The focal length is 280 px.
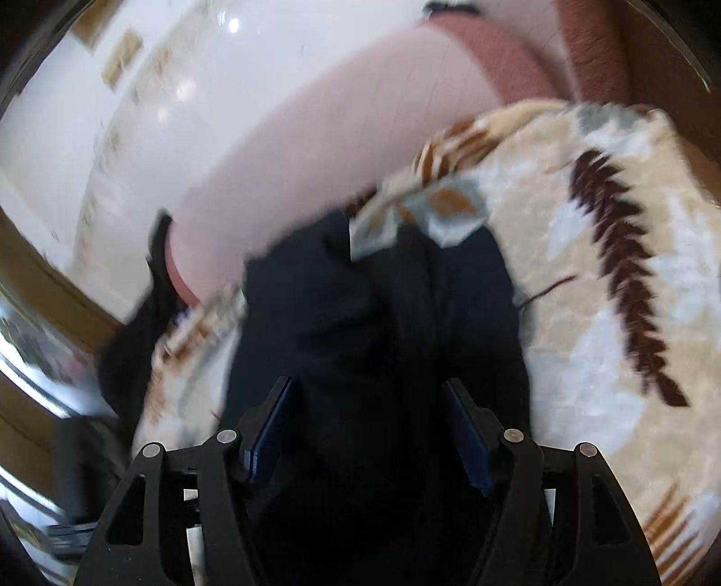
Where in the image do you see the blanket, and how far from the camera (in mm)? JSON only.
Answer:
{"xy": [406, 217], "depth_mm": 293}

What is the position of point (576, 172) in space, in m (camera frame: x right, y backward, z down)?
(0.194, -0.177, -0.122)

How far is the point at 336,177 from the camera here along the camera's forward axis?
345 millimetres

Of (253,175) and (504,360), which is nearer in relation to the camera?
(504,360)

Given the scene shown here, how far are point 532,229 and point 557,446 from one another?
17.1 centimetres

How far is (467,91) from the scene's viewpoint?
9.80 inches

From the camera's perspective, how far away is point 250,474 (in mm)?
64

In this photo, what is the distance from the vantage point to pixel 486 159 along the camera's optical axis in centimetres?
25.0

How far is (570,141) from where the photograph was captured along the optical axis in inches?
6.99

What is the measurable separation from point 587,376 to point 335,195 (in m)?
0.349

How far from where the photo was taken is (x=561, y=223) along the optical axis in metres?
0.184

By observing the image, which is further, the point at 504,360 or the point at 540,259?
the point at 540,259

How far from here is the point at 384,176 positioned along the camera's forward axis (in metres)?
0.331

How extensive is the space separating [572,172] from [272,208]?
0.390m

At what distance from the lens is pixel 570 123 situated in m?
0.176

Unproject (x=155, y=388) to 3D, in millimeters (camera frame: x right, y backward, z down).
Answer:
(-485, -497, 190)

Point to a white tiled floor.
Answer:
(90,113)

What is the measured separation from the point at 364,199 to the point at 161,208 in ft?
2.316

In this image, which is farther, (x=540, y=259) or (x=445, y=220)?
(x=445, y=220)
